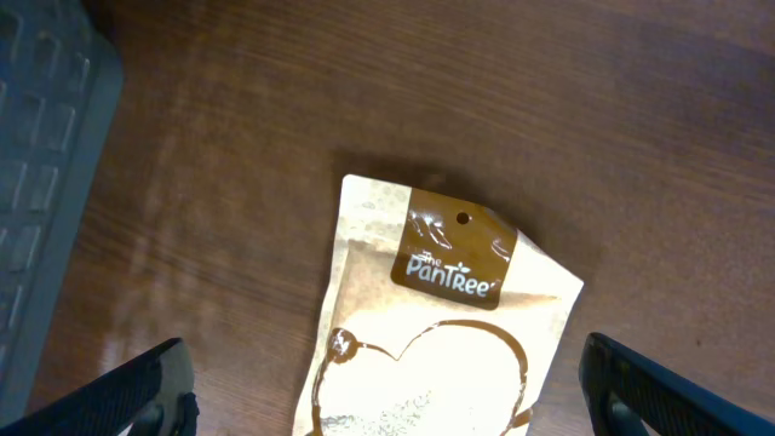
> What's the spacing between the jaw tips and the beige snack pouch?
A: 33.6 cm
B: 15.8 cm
B: 15.8 cm
